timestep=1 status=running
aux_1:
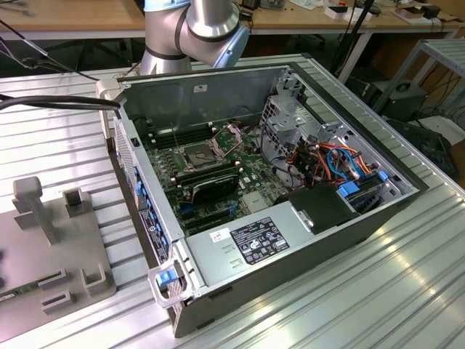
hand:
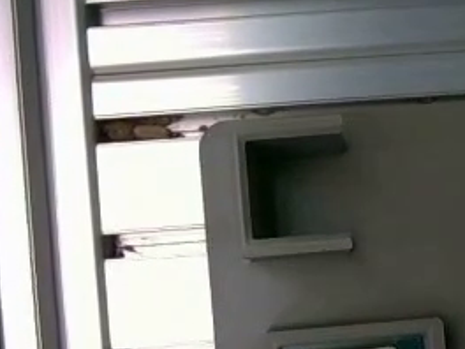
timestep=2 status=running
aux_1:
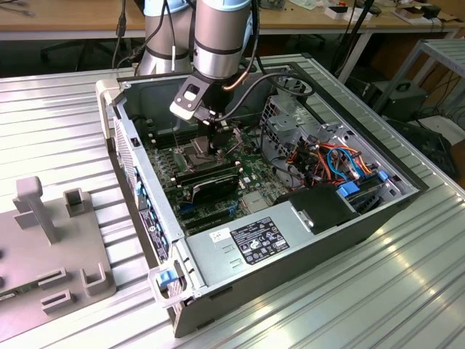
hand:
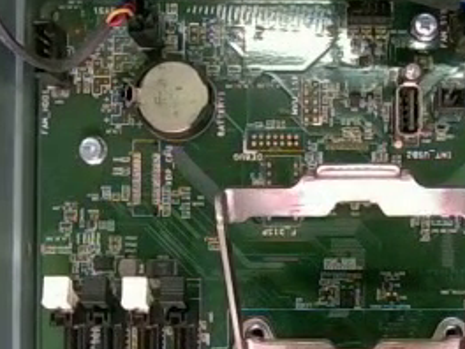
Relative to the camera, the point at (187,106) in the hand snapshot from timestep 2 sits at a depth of 203 mm.
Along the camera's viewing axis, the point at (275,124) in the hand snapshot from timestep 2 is 205 mm out.
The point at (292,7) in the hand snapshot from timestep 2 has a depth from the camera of 209 mm.
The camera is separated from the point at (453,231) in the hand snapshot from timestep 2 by 191 mm.
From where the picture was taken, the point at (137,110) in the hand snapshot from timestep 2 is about 205 mm away.
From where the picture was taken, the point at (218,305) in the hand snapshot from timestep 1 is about 235 mm away.
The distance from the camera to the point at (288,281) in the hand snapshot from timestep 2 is 198 mm.
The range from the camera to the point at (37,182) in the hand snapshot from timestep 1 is 255 mm.
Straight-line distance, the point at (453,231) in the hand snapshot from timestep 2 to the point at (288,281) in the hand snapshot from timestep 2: 49 mm.
